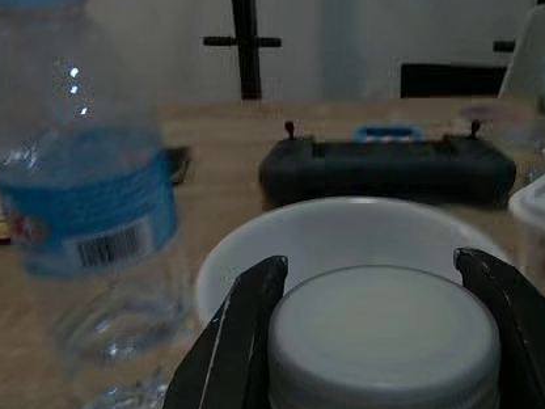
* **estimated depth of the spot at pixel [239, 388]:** 6.9 cm
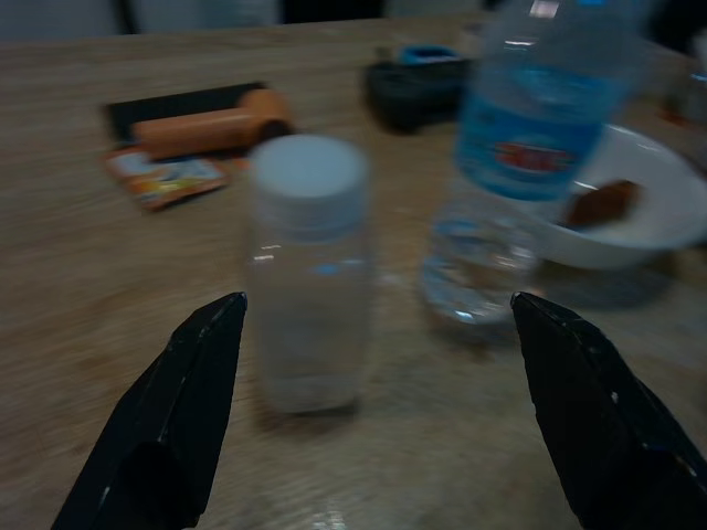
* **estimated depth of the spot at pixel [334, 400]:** 20.5 cm
